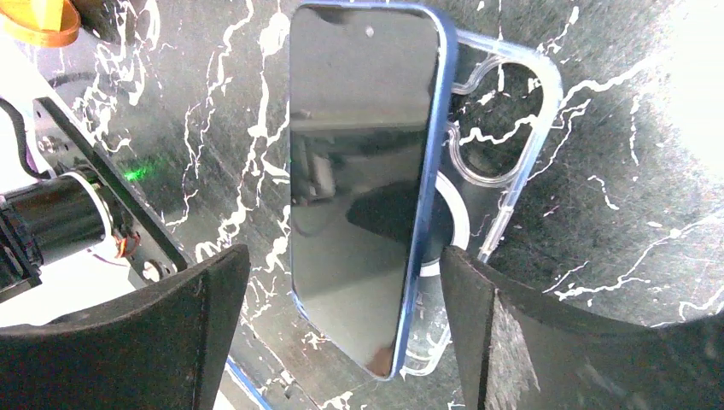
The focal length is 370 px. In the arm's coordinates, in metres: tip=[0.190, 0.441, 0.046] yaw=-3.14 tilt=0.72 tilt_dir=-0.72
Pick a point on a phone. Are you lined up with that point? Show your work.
Phone: at (373, 50)
Spot straight below the gripper: (350, 247)
Error right in the image ≈ 0.013 m
Error up in the image ≈ 0.075 m
Image right, in the arm's axes = (cos(yaw), sin(yaw)) = (cos(-3.14), sin(-3.14)) = (-1.000, -0.002)
Image up, in the arm's axes = (-sin(yaw), cos(yaw)) = (0.002, -1.000)
Move = error right × image right + error up × image up = 0.013 × (-1.000, -0.002) + 0.075 × (0.002, -1.000) = (-0.013, -0.075) m
New position = tip + move = (0.190, 0.441) + (-0.013, -0.075) = (0.177, 0.366) m
Length of the move = √((-0.013)² + (-0.075)²) = 0.076 m
Lined up (within 0.02 m)? 0.076 ≥ 0.02, so no
